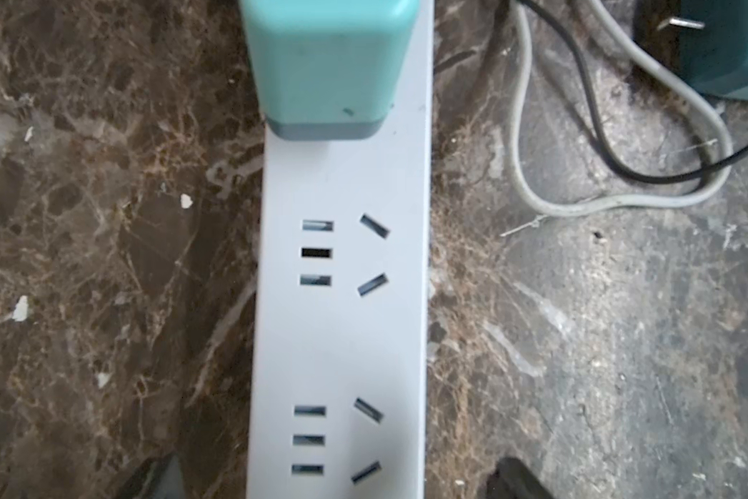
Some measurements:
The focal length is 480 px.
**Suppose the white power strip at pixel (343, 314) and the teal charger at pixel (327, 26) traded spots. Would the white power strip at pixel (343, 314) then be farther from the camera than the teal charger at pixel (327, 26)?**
no

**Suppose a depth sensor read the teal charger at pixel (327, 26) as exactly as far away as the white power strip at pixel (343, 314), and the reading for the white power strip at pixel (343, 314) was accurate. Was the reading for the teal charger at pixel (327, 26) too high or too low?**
too high

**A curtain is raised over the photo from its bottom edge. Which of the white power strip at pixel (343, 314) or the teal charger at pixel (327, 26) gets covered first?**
the white power strip

